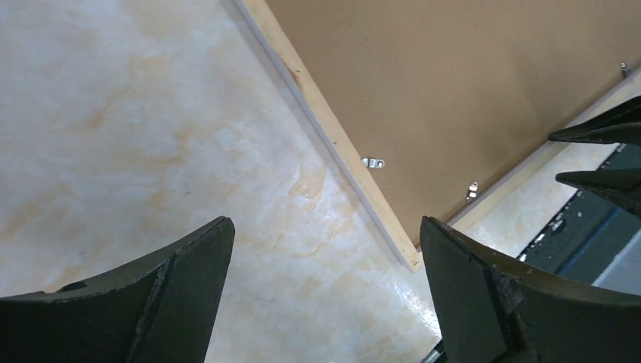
In the gripper's forward direction, the gap from the tips to the small metal clip @ (373, 162) measures 12.5 cm.
For the fingers to line up with the small metal clip @ (373, 162), the hand should shift 4.3 cm to the right.
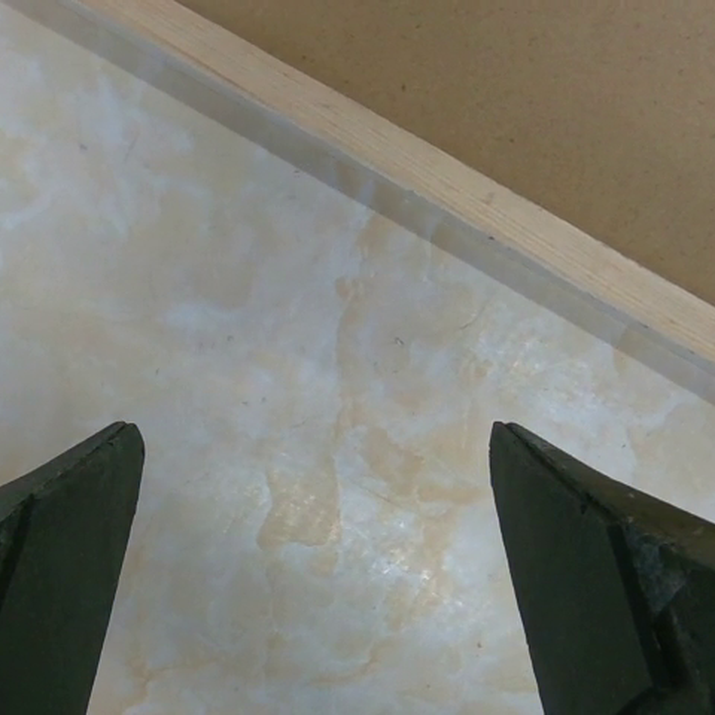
In the gripper's forward direction, the gap from the tips to the brown backing board @ (709, 125) measures 9.4 cm.
For the fingers to line up with the brown backing board @ (709, 125), the hand should shift 11.8 cm to the right.
